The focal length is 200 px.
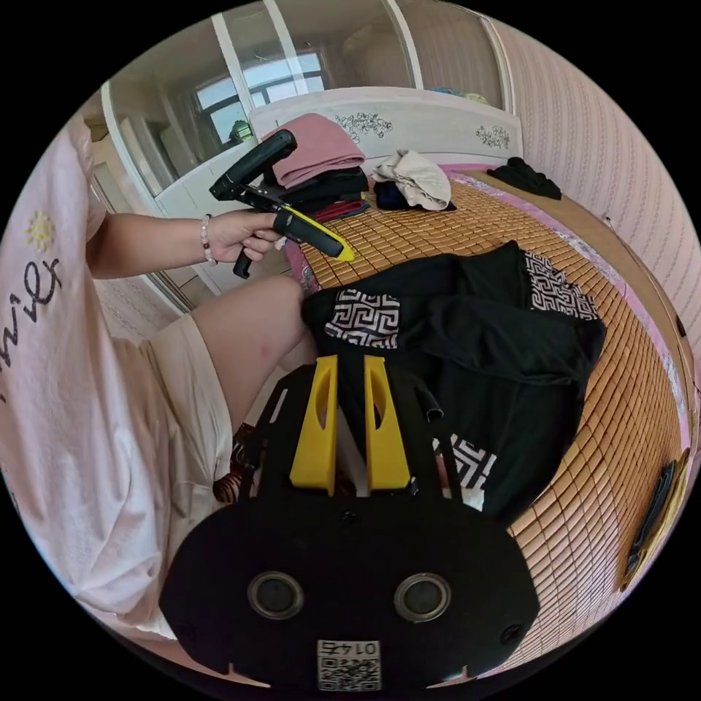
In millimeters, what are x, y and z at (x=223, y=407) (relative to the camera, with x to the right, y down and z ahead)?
(-192, 77, 277)

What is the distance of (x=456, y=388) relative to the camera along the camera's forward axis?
0.832 ft

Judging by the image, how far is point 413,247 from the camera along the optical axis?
1.404 feet

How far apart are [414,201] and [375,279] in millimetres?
367

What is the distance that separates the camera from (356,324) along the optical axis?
13.17 inches

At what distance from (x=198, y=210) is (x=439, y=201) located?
120.9 centimetres

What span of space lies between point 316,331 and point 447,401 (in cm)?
24.9

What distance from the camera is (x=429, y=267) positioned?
368 mm

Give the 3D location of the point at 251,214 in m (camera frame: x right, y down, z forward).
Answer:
(-0.131, -0.192, 0.219)

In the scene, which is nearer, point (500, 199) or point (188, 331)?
point (188, 331)

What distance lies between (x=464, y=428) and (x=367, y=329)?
20.4 centimetres

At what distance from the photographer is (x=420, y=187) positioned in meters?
0.477

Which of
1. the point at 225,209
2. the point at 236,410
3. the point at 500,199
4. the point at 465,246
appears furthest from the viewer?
the point at 225,209

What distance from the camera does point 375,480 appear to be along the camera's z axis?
58 millimetres

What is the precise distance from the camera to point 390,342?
1.002 ft

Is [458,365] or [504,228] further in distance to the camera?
[504,228]

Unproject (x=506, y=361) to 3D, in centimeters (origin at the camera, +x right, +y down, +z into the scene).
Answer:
(23.8, 0.7, 25.5)

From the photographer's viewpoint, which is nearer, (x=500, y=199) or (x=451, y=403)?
(x=451, y=403)

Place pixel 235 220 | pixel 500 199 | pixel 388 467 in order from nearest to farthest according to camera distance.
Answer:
pixel 388 467 < pixel 235 220 < pixel 500 199

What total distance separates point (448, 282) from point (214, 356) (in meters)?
0.433

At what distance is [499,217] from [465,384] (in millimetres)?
656

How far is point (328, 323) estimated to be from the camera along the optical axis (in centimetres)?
35.2

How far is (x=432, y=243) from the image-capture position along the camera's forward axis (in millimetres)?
428
